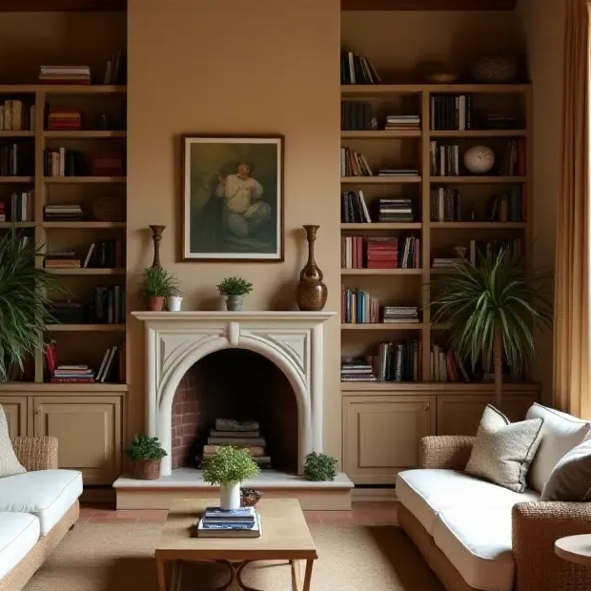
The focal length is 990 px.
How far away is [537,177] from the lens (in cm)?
734

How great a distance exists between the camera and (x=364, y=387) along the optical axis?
284 inches

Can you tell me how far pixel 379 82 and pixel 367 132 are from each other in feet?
1.51

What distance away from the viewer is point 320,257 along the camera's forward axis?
726 centimetres

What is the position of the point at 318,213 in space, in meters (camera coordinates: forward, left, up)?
(7.28, -0.17, 0.61)

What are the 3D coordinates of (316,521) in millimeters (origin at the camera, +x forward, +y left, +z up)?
(6434, -139, -1479)

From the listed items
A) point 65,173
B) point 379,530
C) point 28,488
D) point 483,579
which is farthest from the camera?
point 65,173

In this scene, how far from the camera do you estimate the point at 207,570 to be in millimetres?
5194

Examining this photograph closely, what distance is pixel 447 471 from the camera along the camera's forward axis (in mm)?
5972

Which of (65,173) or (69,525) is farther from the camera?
(65,173)

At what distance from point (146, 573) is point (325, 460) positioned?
2058mm

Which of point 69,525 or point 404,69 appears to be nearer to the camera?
point 69,525

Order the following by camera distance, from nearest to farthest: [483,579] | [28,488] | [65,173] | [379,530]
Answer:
[483,579] < [28,488] < [379,530] < [65,173]

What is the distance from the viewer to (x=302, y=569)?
5211 millimetres

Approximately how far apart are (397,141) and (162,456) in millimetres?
3049

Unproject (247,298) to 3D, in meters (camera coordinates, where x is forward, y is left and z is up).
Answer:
(7.22, 0.35, -0.02)

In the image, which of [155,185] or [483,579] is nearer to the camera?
[483,579]

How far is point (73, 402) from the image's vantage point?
277 inches

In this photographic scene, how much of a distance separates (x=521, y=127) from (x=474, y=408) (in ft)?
7.08

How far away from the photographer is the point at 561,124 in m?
6.31

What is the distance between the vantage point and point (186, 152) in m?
7.16

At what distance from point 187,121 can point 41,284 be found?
1598 millimetres

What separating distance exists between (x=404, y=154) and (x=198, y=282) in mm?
1939
